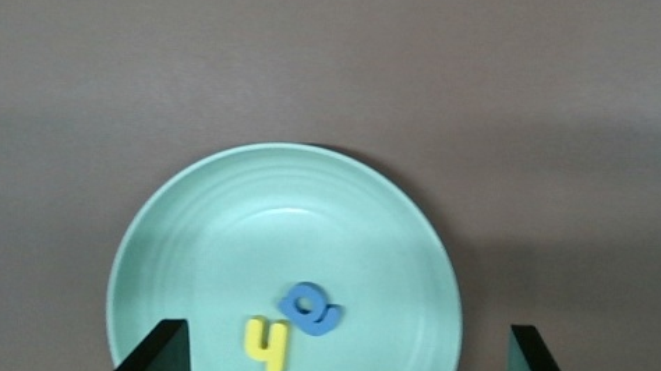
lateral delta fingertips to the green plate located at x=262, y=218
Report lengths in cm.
6.1 centimetres left, roughly.
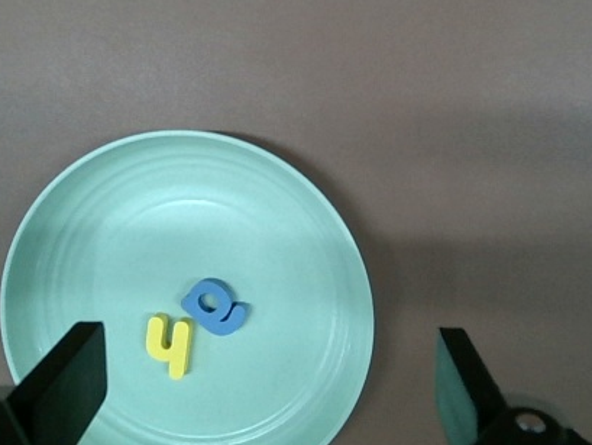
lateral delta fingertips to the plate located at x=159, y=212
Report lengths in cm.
7.2 centimetres left, roughly.
